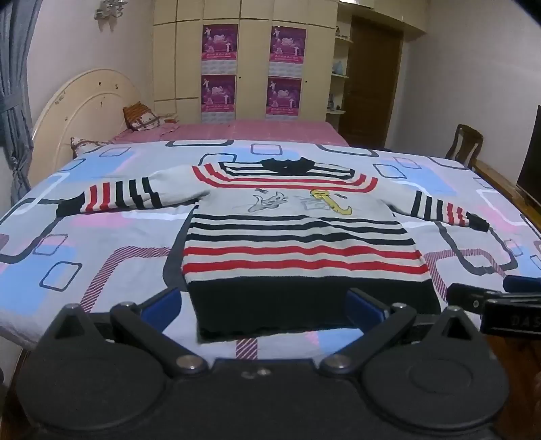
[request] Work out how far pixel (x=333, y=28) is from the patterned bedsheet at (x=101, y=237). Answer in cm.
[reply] 319.9 centimetres.
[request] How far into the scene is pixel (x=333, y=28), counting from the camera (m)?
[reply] 2.217 metres.
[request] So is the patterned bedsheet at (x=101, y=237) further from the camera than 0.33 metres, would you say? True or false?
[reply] True.
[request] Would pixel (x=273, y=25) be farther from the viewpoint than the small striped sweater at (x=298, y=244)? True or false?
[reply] True.
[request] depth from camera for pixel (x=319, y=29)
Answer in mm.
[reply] 2227 millimetres.
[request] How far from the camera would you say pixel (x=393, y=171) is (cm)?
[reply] 80.5 centimetres.
